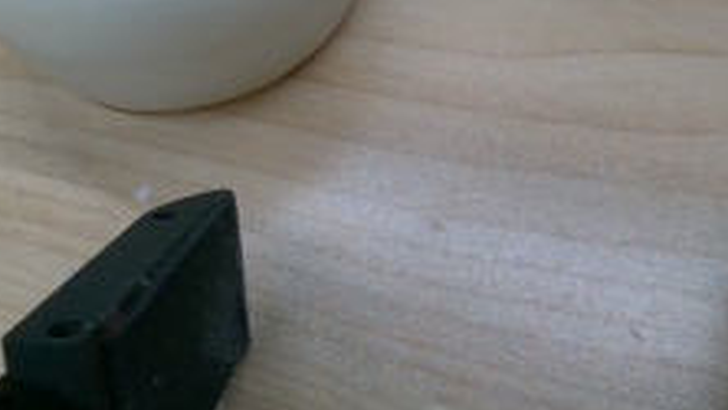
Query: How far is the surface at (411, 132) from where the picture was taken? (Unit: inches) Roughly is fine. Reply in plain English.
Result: It's about 5 inches away.
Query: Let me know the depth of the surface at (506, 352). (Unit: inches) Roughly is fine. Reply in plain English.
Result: It's roughly 4 inches from the lens.
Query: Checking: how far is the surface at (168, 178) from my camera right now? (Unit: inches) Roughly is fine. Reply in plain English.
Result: Somewhere near 5 inches.
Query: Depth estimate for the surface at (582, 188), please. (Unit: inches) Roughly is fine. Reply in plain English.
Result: Close to 4 inches.
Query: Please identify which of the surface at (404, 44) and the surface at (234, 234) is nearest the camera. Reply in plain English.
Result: The surface at (234, 234) is closer to the camera.
